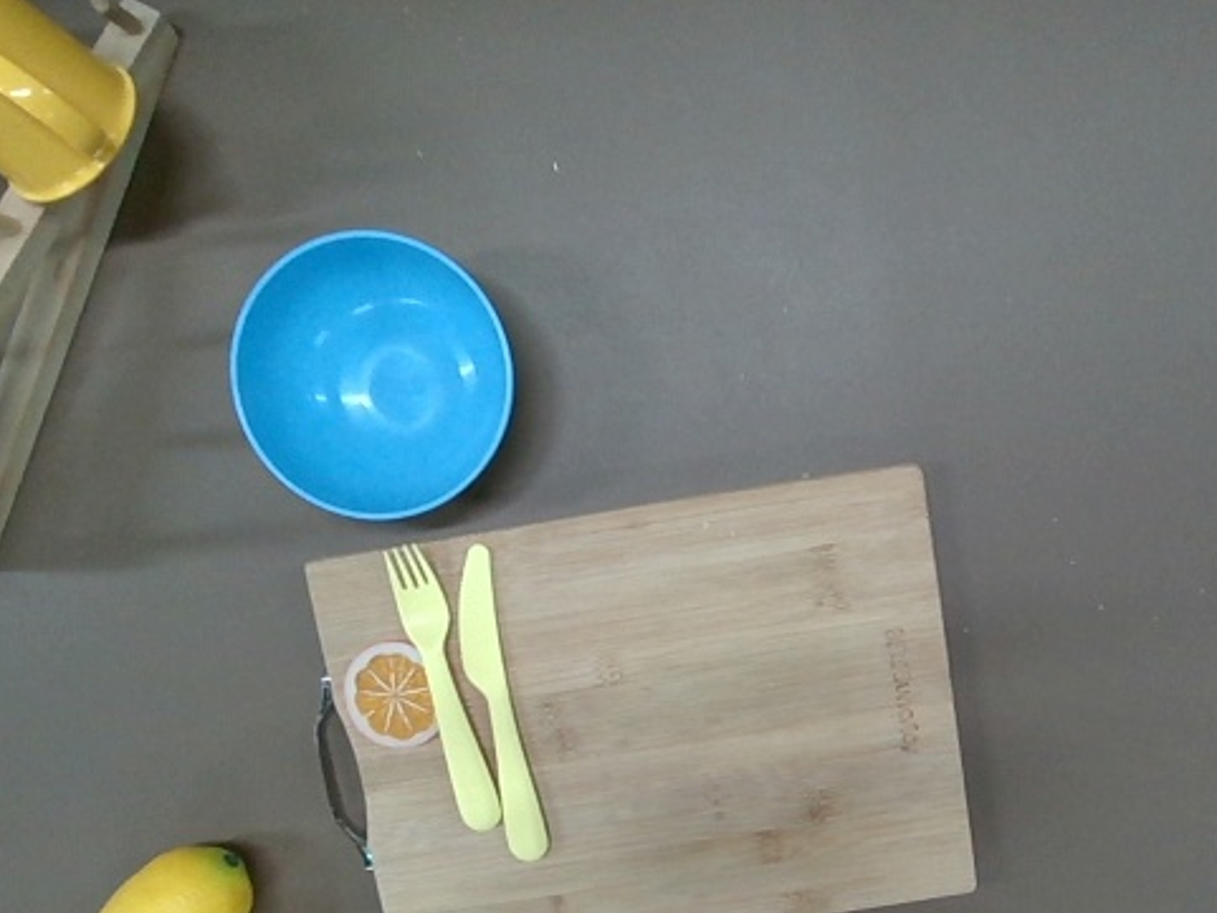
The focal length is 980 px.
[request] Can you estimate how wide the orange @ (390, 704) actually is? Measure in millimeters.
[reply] 44 millimetres
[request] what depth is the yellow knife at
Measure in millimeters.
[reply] 516 millimetres
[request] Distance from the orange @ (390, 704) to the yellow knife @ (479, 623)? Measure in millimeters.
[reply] 66 millimetres
